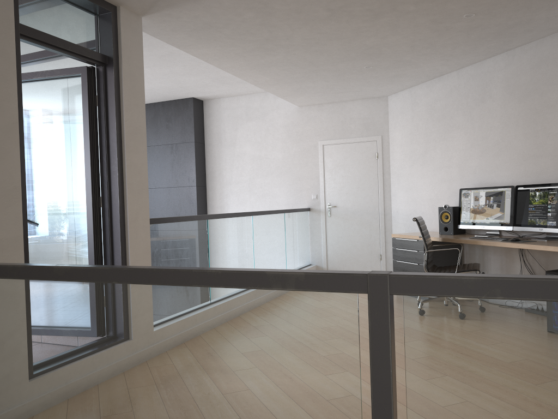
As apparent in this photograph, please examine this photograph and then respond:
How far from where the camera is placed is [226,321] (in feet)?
4.54

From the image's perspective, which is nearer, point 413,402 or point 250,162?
point 413,402

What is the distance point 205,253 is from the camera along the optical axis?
4777 mm

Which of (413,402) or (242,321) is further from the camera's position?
(242,321)

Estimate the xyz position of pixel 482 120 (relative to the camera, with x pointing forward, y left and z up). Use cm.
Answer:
(544, -229, 100)

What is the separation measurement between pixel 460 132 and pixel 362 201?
1.94 metres

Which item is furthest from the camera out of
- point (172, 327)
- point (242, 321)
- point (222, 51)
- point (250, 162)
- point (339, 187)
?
point (250, 162)

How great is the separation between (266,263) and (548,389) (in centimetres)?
510

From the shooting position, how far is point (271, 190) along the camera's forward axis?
25.8 feet

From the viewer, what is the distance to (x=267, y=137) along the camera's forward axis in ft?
25.8

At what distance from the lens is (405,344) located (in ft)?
3.90

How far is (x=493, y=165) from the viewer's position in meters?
5.32

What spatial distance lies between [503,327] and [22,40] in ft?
10.3

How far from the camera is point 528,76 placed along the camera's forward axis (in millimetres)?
4862

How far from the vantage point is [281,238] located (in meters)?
6.57

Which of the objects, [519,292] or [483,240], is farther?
[483,240]

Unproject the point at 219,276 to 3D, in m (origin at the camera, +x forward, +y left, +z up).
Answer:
(1.36, 0.17, -0.19)

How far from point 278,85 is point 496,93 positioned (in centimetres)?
259

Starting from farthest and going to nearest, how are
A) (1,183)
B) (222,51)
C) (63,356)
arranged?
(222,51)
(1,183)
(63,356)

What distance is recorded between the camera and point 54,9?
3246 mm

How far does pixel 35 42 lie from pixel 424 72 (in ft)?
14.2

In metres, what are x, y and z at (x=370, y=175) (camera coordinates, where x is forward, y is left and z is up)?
(7.22, -1.36, 0.51)

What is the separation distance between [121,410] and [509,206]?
4541mm
